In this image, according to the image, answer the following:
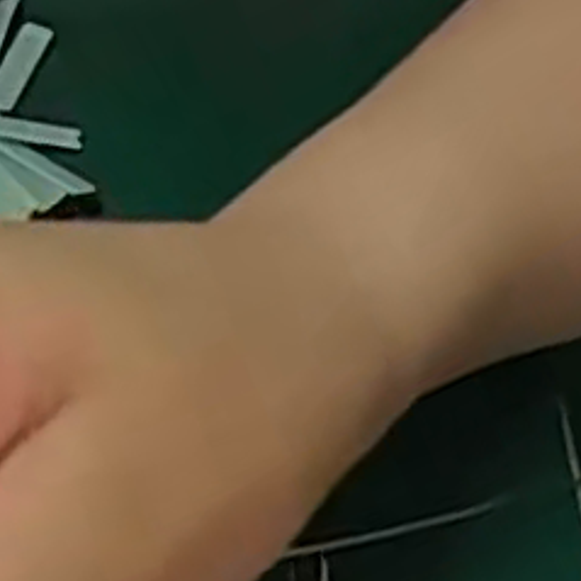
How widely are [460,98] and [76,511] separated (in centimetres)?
13.7

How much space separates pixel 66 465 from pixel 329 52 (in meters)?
0.36

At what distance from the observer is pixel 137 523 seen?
0.16 m

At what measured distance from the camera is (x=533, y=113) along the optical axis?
0.860 feet

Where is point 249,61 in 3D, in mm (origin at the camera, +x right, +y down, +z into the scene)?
(-15, -83, 501)

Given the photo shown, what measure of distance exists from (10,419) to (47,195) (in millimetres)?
176

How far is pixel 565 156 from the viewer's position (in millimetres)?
253

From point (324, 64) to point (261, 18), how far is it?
0.109 ft

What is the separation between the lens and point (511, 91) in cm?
27.0

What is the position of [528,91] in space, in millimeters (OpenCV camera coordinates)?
(46, -39, 270)

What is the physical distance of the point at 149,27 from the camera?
477 millimetres

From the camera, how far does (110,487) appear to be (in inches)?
6.24

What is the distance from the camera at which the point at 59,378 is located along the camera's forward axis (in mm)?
162

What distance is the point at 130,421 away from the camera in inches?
6.40

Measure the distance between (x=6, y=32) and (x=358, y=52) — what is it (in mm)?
166

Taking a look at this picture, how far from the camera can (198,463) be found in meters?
0.17

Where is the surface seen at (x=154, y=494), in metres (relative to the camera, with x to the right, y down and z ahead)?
(-0.016, 0.023, 0.161)
